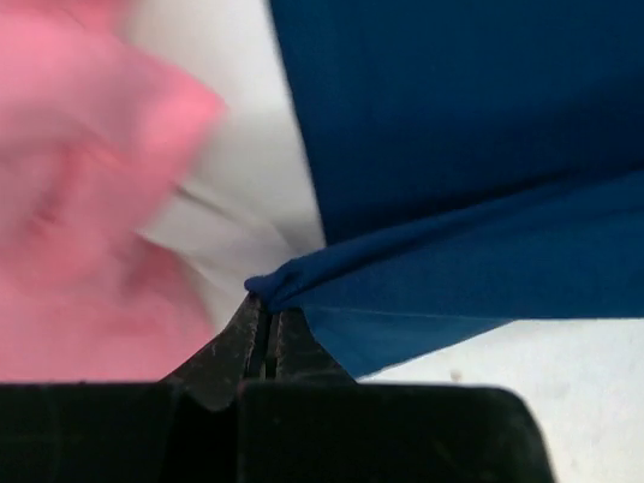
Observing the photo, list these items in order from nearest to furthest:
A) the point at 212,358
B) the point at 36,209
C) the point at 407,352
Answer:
the point at 212,358, the point at 36,209, the point at 407,352

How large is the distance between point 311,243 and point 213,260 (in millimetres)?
60

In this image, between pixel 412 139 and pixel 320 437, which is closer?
pixel 320 437

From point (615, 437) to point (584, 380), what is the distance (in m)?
0.050

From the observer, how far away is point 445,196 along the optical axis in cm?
27.1

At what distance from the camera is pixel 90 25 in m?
0.203

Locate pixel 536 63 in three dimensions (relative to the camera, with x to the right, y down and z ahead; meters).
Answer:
(0.112, -0.093, 0.254)

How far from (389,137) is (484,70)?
0.059 meters

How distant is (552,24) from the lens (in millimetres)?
249

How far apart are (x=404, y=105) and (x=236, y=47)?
0.314 feet

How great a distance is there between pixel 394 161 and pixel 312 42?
7.8cm

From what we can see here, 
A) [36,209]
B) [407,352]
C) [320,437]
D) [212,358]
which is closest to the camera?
[320,437]

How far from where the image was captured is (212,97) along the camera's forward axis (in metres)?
0.240

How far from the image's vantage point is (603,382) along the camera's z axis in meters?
0.306

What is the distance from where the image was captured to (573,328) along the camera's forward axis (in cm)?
29.7

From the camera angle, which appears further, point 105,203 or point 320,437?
point 105,203

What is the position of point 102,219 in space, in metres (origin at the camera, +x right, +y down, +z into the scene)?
(-0.109, -0.011, 0.228)

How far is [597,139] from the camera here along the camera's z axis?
26.3 cm

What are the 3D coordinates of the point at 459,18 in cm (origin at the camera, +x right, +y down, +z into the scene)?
(7.1, -11.5, 24.9)

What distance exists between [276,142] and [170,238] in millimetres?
79

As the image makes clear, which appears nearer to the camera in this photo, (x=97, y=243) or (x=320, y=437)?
(x=320, y=437)

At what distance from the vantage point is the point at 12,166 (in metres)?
0.192

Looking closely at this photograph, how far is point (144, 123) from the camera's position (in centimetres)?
22.8
